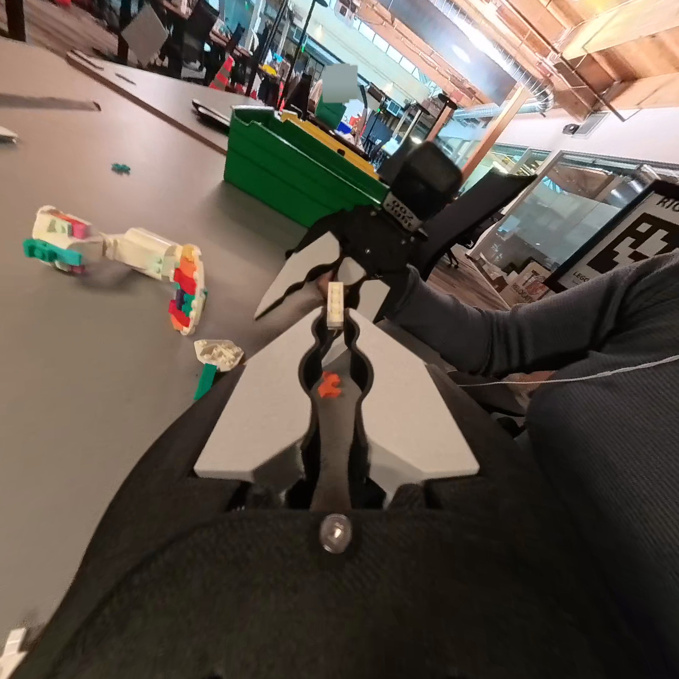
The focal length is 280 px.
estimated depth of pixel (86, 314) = 18.6cm
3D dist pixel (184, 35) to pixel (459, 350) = 473.2cm
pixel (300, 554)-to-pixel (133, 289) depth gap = 17.3cm
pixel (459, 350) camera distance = 41.4cm
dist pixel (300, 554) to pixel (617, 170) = 641.3cm
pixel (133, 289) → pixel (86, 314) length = 4.1cm
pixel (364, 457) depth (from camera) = 7.8cm
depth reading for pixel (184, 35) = 314.7cm
